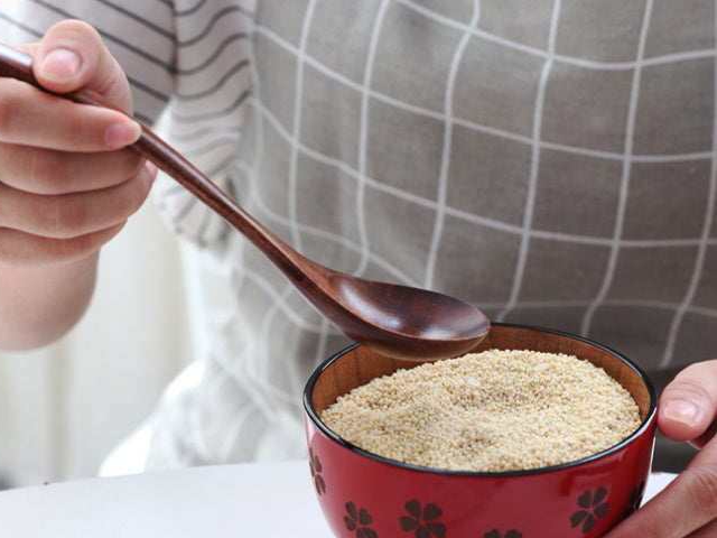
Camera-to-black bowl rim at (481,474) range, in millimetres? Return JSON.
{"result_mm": 371}
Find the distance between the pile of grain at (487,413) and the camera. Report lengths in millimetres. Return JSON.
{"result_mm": 422}
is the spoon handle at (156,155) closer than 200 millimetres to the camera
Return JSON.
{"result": false}
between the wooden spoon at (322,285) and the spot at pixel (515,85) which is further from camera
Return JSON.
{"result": "spot at pixel (515,85)"}
